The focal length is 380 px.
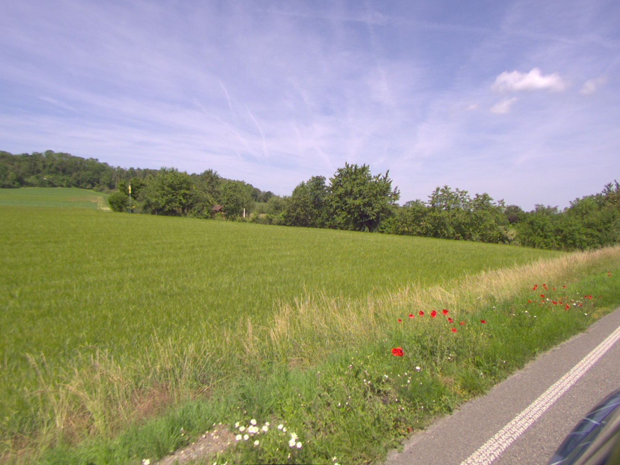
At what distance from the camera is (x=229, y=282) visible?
12517 millimetres

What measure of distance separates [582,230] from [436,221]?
15.2 m

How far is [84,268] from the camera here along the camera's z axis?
13.5 metres

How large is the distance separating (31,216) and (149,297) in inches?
1476

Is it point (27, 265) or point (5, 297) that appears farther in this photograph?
point (27, 265)

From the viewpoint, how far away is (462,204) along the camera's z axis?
48958 mm

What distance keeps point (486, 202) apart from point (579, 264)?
34.0 meters

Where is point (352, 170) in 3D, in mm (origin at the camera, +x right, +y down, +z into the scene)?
(5726, -8056, 52295)

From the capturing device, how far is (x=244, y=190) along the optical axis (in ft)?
188

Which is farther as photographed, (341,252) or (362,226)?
(362,226)

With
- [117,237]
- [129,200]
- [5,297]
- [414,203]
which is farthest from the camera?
[129,200]

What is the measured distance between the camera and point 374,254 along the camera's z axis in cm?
2274

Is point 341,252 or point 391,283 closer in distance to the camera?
point 391,283

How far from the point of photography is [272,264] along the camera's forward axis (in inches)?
640

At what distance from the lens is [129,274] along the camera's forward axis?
13.2 metres

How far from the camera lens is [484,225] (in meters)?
47.6

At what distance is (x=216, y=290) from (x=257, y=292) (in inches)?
50.3

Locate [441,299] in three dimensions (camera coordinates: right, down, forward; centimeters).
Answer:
(368, 181, 1111)

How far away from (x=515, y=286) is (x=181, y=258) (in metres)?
13.1

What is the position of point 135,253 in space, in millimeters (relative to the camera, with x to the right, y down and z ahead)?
(-8287, 958, 17811)

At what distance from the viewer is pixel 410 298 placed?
12012mm

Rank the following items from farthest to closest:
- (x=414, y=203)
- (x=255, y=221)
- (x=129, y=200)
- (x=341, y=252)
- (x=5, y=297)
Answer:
(x=129, y=200) > (x=255, y=221) > (x=414, y=203) > (x=341, y=252) > (x=5, y=297)

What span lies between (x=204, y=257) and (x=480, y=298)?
38.3 ft
